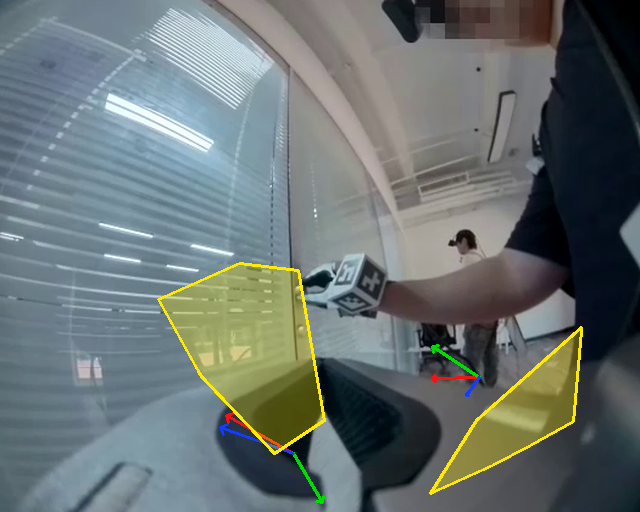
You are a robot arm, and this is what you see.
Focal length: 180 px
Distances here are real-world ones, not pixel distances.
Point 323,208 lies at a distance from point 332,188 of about 186 mm.
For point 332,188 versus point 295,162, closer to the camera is point 295,162.
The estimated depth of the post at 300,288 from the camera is 419 mm.
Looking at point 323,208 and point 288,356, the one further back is point 323,208.
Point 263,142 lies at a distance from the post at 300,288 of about 433 mm.
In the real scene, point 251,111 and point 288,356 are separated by 691 mm, point to point.
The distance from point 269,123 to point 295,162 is 156 mm.
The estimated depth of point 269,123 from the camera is 526 mm.
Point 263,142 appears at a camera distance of 483 mm.
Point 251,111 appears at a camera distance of 467 mm.
